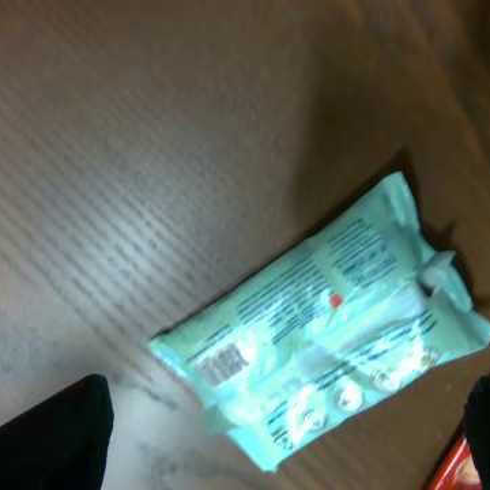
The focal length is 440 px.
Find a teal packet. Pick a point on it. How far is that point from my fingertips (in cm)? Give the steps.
Where the fingertips would meet: at (280, 402), depth ≈ 9.5 cm
Teal packet: at (350, 315), depth ≈ 18.4 cm
Ahead = object depth - fingertip depth = 18.4 - 9.5 = 8.9 cm
Right of the fingertips ≈ 2.8 cm
Down from the fingertips ≈ -0.5 cm
Straight-line distance = √(ahead² + right² + down²) = √(8.9² + 2.8² + (-0.5)²) = 9.3 cm
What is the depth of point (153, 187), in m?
0.19
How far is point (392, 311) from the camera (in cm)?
18.0
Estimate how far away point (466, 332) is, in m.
0.18
